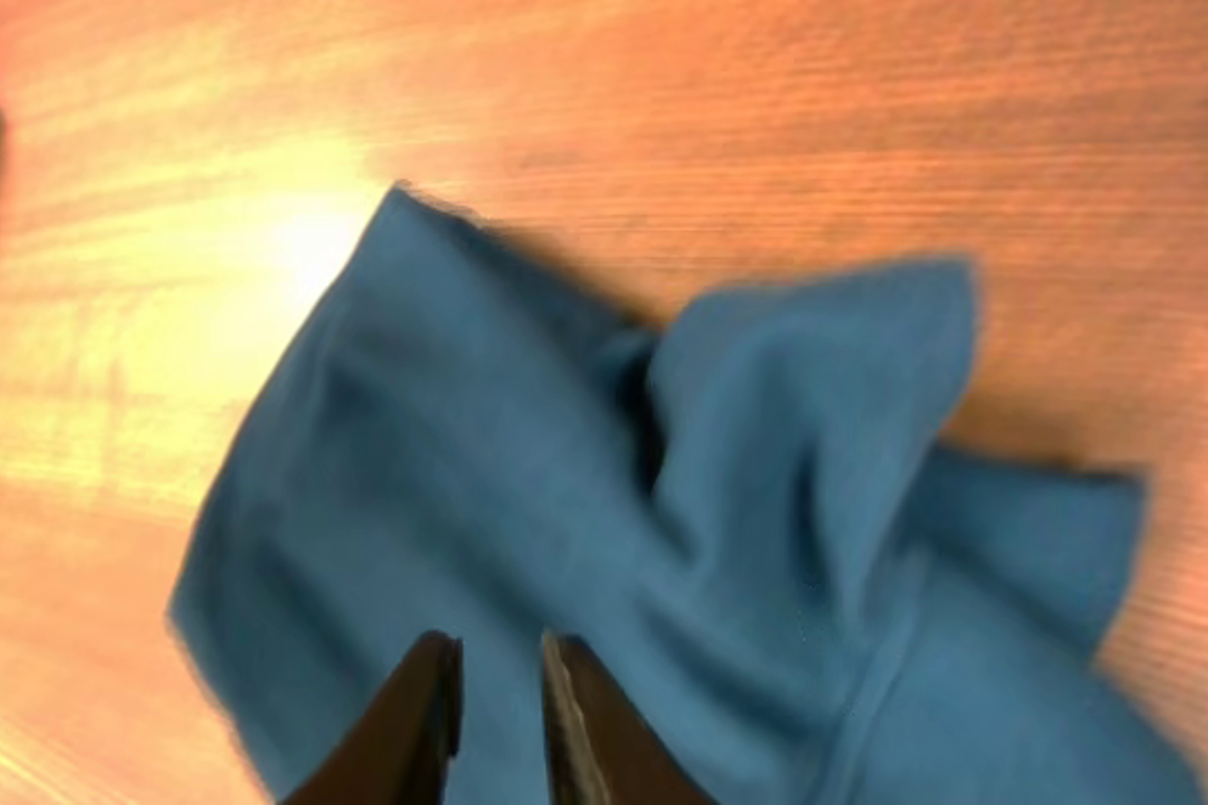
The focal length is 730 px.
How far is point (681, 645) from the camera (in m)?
0.203
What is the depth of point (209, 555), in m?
0.287
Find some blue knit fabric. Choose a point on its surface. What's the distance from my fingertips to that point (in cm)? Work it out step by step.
Where the fingertips would meet: at (499, 666), depth ≈ 9.5 cm
Blue knit fabric: at (520, 466), depth ≈ 23.2 cm
Forward = object depth - fingertip depth = 23.2 - 9.5 = 13.7 cm
Right of the fingertips ≈ 0.6 cm
Down from the fingertips ≈ -1.4 cm
Total distance = √(forward² + right² + down²) = √(13.7² + 0.6² + (-1.4)²) = 13.8 cm
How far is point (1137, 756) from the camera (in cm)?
16.5
